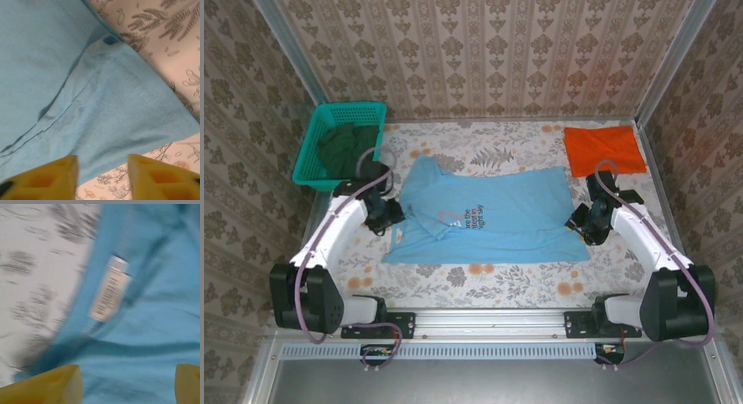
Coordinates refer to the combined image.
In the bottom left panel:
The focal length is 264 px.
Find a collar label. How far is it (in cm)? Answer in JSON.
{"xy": [108, 288], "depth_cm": 19.6}
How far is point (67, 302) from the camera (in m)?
0.194
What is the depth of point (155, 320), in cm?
20.6
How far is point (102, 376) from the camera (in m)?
0.211
